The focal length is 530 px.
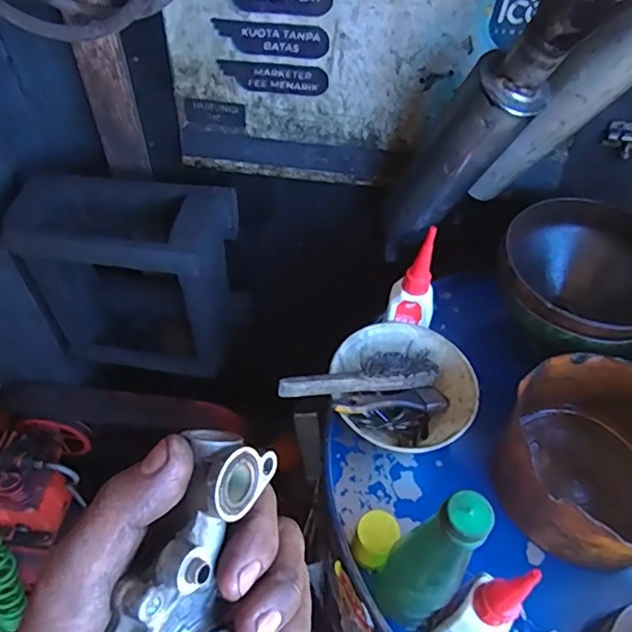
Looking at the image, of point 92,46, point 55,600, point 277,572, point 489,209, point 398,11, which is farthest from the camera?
point 489,209

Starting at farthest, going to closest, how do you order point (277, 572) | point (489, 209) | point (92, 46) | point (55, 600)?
point (489, 209) → point (92, 46) → point (277, 572) → point (55, 600)

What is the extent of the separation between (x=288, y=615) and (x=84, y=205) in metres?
0.63

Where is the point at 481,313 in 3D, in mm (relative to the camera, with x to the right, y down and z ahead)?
(226, -3, 728)

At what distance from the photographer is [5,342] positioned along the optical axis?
0.93 m

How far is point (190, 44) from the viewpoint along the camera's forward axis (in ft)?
2.02

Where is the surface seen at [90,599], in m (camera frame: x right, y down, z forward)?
(-0.075, 0.094, 0.177)

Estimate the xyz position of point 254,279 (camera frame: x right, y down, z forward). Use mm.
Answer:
(-102, -60, 886)

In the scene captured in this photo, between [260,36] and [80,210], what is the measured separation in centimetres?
31.6

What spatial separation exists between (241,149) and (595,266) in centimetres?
47.2

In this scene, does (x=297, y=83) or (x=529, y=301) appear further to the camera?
(x=297, y=83)

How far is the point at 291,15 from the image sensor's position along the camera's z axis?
0.57 meters

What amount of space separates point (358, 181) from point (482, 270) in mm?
205

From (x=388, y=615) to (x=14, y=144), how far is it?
2.384ft

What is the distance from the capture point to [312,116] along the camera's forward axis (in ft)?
2.17

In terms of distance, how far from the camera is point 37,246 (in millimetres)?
648

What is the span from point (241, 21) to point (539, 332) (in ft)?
1.54

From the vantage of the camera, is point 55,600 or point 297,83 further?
point 297,83

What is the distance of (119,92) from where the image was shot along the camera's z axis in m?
0.67

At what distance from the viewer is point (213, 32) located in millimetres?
600

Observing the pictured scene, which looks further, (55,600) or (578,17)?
(578,17)

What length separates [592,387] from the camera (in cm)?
57.7

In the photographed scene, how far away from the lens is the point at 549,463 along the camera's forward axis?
0.58 metres
